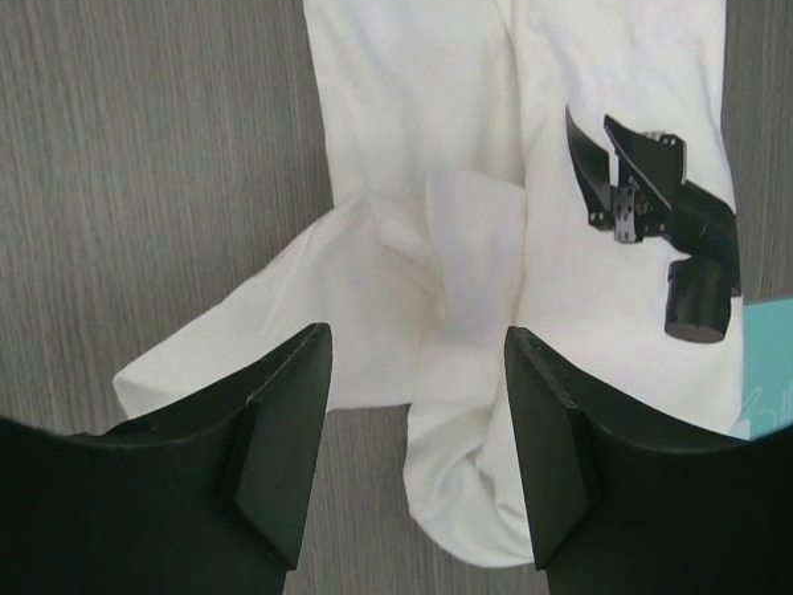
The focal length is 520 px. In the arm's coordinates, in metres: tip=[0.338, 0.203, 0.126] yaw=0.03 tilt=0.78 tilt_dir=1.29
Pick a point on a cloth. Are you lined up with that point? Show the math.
Cloth: at (454, 237)
Where the gripper would land if it went straight down: (365, 293)
Offset right in the picture: about 0.036 m
Offset up in the picture: about 0.024 m
Picture right, in the arm's axes = (cos(yaw), sin(yaw)) = (cos(0.03), sin(0.03)) = (1.000, 0.030)
Picture up, in the arm's axes = (-sin(yaw), cos(yaw)) = (-0.030, 1.000)
Move = offset right * picture right + offset up * picture up = 0.036 * (1.000, 0.030) + 0.024 * (-0.030, 1.000) = (0.035, 0.025) m
Goal = tip + move = (0.338, 0.203) + (0.035, 0.025) = (0.373, 0.228) m
Distance to move = sqrt(0.035^2 + 0.025^2) = 0.043 m
Lined up (within 0.02 m)? 0.043 >= 0.02, so no
